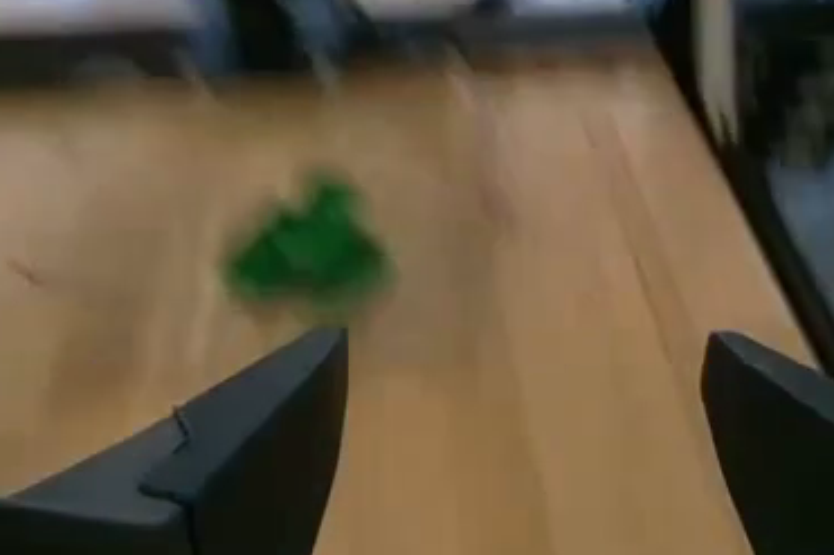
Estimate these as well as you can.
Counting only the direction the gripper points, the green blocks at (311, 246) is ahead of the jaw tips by 36cm.
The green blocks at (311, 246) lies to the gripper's left.
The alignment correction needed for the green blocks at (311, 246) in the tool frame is 11cm left and 12cm down.
